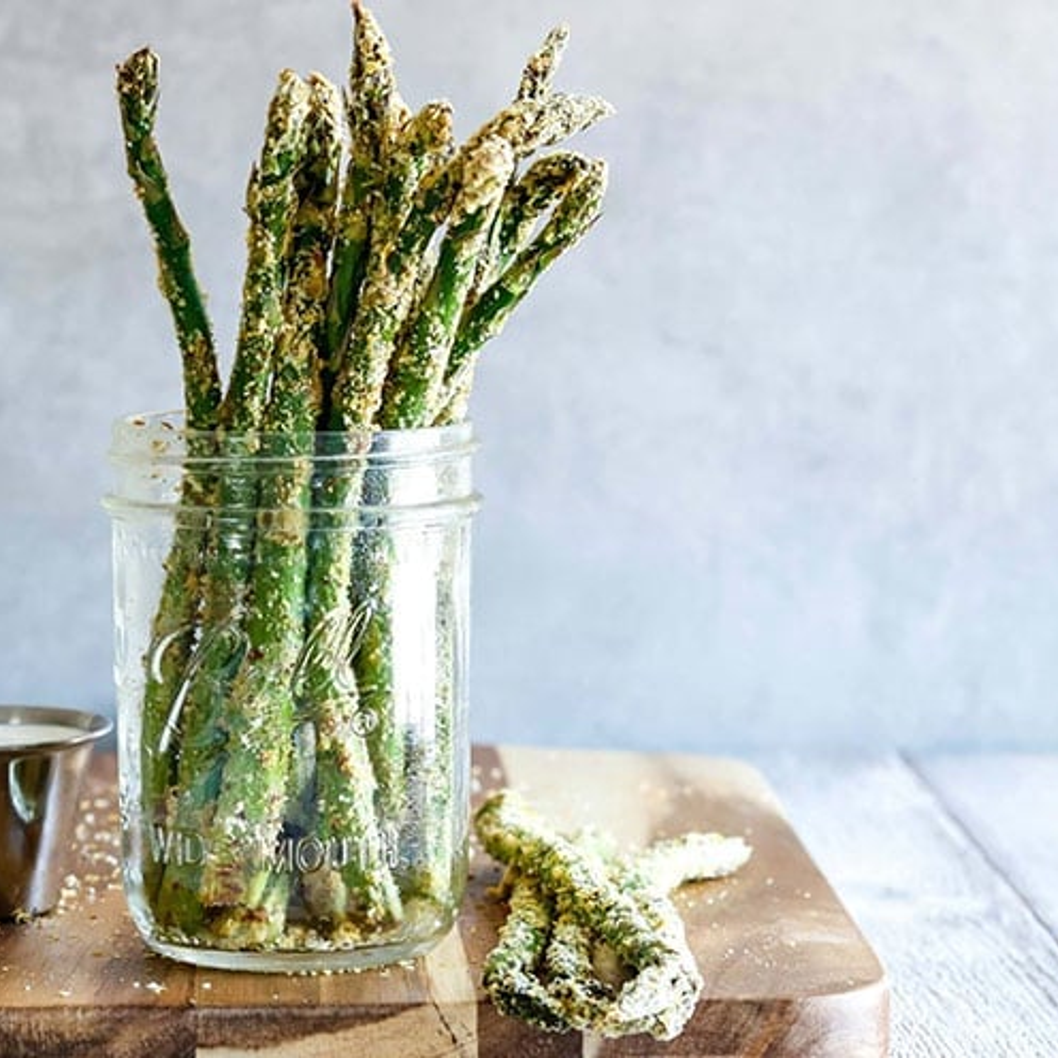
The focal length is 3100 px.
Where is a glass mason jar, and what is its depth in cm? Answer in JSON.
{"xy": [293, 692], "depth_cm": 70.0}
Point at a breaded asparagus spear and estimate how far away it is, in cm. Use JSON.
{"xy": [278, 568], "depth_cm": 69.8}
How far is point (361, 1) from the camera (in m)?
1.03
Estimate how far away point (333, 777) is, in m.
0.70
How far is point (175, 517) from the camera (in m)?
0.71
